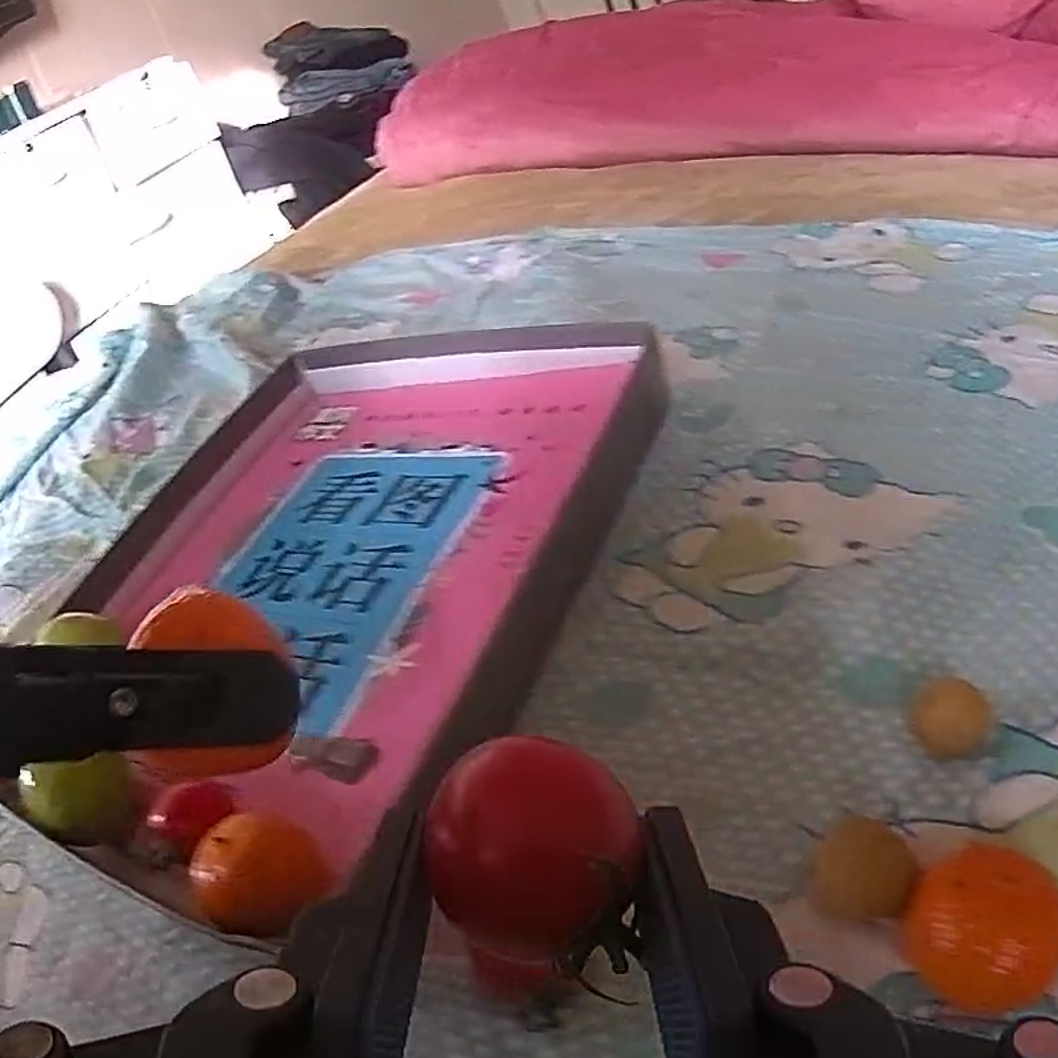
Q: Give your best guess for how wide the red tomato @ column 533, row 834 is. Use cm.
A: The red tomato @ column 533, row 834: about 3.0 centimetres.
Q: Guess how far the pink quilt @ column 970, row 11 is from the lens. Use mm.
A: It's about 573 millimetres away.
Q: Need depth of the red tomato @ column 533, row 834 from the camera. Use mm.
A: 104 millimetres, roughly.
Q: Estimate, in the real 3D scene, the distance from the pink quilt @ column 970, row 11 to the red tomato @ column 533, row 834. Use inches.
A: 36.1 inches
